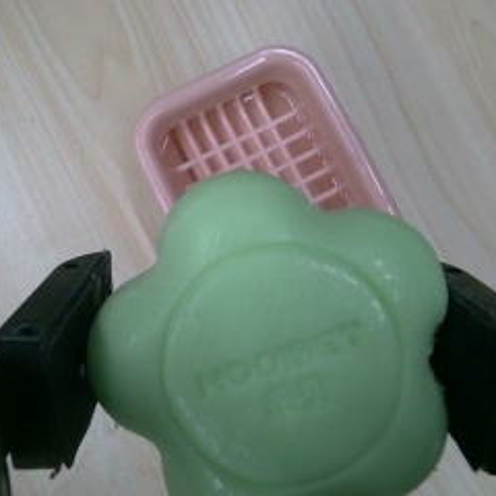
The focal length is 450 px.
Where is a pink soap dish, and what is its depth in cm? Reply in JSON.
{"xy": [259, 141], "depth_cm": 20.1}
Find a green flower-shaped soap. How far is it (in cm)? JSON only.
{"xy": [269, 358], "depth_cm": 6.8}
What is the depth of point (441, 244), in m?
0.212
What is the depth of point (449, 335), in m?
0.078
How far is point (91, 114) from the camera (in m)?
0.218
